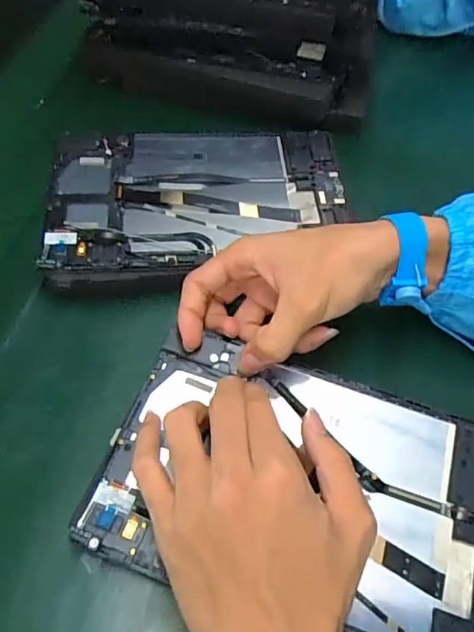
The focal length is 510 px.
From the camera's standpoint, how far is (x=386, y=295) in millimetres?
348

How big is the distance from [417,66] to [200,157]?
0.32 metres

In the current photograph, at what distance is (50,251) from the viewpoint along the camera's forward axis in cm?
37.9

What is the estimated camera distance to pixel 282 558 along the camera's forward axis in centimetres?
22.8

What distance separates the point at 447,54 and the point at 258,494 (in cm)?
59.0

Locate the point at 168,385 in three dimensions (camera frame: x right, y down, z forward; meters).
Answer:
(-0.045, 0.046, 0.337)

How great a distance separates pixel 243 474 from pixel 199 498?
25 millimetres

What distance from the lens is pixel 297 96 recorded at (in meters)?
0.47

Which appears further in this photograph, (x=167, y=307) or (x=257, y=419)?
(x=167, y=307)

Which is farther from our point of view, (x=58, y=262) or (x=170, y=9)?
(x=170, y=9)

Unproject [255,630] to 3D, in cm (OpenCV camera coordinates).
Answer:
(0.8, 13.6, 22.1)

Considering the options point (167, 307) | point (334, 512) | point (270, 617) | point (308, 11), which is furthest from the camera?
point (308, 11)

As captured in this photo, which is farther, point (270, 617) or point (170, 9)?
point (170, 9)

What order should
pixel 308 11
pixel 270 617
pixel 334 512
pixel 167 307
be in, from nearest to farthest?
1. pixel 270 617
2. pixel 334 512
3. pixel 167 307
4. pixel 308 11

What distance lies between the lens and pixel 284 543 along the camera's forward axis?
0.747ft

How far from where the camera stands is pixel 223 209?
0.41m

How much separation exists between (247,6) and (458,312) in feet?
1.02

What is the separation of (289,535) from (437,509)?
4.73 inches

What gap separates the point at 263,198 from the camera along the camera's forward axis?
423 mm

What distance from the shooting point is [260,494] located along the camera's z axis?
233mm

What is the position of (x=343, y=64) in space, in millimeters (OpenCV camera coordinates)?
(101, -238, 483)

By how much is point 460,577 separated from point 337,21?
434 millimetres

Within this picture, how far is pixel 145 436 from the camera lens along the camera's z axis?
0.913 feet
